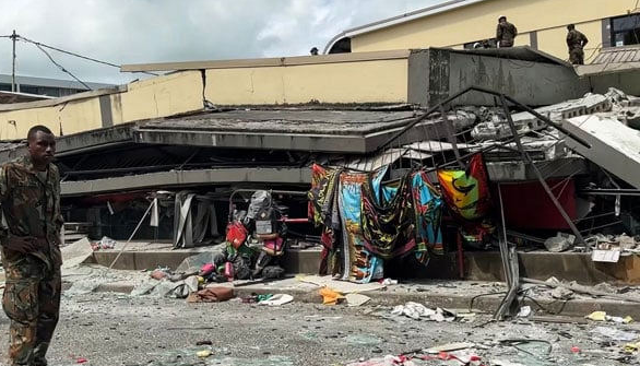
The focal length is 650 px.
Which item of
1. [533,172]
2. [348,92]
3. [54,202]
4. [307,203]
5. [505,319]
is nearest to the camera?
[54,202]

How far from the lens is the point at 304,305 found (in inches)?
319

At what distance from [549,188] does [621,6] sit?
14.1 meters

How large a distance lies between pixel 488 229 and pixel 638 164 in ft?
6.92

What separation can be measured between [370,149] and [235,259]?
8.38ft

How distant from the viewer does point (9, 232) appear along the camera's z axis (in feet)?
14.0

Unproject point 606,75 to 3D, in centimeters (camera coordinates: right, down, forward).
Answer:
(665, -248, 1492)

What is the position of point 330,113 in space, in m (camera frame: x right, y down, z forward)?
(0.20, -1.32, 12.18)

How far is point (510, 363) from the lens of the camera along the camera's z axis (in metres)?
5.14

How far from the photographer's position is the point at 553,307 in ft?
22.9

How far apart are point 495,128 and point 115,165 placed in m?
7.66

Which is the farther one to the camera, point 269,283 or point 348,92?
point 348,92

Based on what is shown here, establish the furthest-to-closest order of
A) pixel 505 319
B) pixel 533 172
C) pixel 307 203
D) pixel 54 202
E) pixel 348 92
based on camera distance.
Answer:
pixel 348 92, pixel 307 203, pixel 533 172, pixel 505 319, pixel 54 202

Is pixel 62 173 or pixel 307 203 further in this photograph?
pixel 62 173

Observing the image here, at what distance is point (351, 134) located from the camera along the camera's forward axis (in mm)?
9332

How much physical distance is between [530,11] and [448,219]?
15.9 metres

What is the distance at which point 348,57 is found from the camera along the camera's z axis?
12.6 m

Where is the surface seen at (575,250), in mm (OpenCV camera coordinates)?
(3217, 854, 8126)

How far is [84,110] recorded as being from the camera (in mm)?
16495

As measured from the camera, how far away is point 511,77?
42.5 feet

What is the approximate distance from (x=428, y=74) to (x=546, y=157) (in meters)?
3.23

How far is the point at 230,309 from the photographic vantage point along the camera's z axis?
312 inches

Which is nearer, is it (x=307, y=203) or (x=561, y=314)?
(x=561, y=314)
